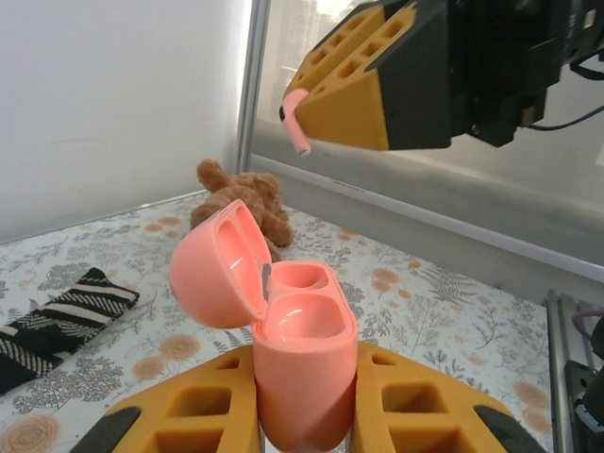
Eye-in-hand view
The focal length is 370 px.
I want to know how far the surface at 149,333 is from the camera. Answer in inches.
16.4in.
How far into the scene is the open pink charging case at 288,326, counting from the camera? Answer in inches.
I'd say 2.9in.
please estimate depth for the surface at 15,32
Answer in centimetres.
Depth: 50.4cm.
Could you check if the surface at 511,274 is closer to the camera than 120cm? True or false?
True
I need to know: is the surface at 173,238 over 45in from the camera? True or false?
False
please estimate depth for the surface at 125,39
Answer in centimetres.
The depth is 63.2cm.
